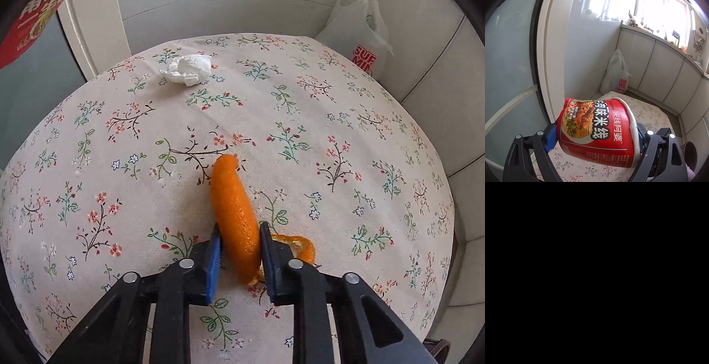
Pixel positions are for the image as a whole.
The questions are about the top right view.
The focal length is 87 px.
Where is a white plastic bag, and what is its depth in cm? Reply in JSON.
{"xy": [617, 75], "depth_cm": 79.6}
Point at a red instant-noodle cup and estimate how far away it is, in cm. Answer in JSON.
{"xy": [597, 126], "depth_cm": 7.8}
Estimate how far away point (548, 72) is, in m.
0.164
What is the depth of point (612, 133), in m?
0.073
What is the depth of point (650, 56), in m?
0.713
